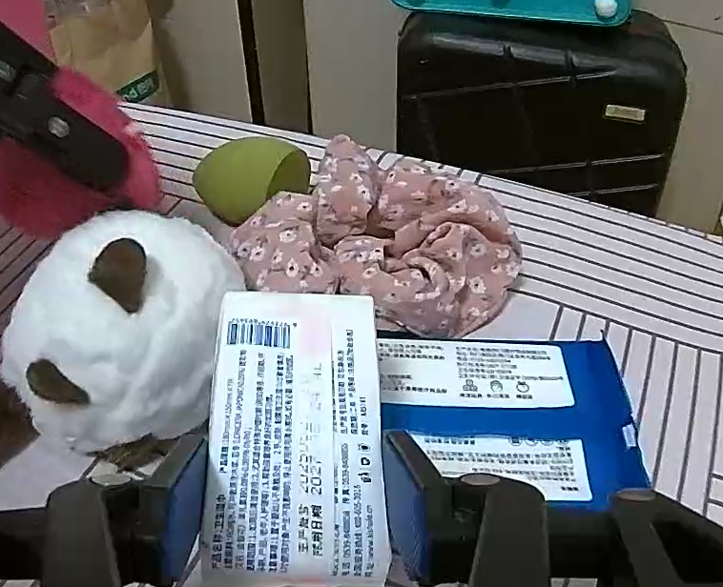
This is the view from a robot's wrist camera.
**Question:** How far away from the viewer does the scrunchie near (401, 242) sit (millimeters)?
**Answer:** 262mm

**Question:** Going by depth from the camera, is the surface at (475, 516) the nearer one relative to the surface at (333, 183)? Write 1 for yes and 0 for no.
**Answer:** 1

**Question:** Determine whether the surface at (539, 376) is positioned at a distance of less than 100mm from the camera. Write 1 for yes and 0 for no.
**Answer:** 0

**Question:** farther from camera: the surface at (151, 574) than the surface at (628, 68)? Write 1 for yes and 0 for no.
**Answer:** 0

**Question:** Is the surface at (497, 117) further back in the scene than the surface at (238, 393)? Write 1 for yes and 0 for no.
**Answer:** 1

